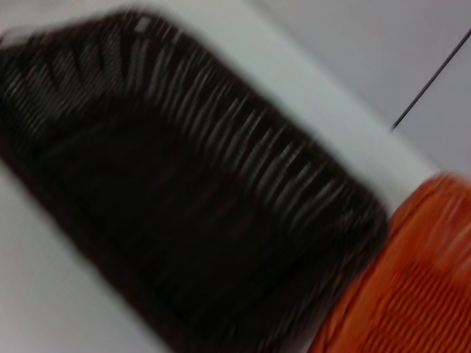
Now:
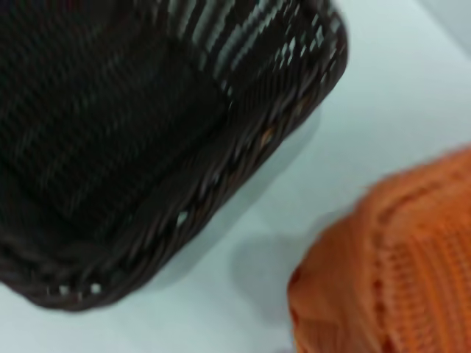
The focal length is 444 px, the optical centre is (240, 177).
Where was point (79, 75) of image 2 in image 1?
[199, 227]
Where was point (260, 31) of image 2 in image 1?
[325, 204]
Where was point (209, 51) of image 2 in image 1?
[288, 212]
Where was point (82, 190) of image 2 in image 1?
[200, 310]
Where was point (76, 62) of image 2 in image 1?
[198, 218]
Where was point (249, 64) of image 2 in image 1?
[318, 223]
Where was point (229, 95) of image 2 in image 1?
[302, 243]
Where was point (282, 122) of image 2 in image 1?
[349, 269]
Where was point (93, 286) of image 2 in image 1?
out of view
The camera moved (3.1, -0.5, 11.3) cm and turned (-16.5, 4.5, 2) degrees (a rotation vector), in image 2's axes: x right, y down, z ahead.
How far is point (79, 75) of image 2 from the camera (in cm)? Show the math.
Same point in image 1: (199, 227)
Lens distortion: small
Without the rotation = (199, 227) rotated by (16.5, -4.5, -2) degrees = (162, 100)
Disparity in x = 162 − 79 = 83 px
Pixels from centre = 162 − 240 = -78 px
Depth = (focal length × move right − pixels from centre × move ahead) / disparity = (444 × 3.1 − (-78) × 11.3) / 83 = (1376.4 − (-881.4)) / 83 = 2257.8 / 83 = 27.2 cm
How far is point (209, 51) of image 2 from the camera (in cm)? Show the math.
Same point in image 1: (288, 212)
Lens distortion: small
Without the rotation = (288, 212) rotated by (16.5, -4.5, -2) degrees = (252, 82)
Disparity in x = 252 − 209 = 43 px
Pixels from centre = 252 − 240 = 12 px
Depth = (focal length × move right − pixels from centre × move ahead) / disparity = (444 × 3.1 − 12 × 11.3) / 43 = (1376.4 − 135.6) / 43 = 1240.8 / 43 = 28.9 cm
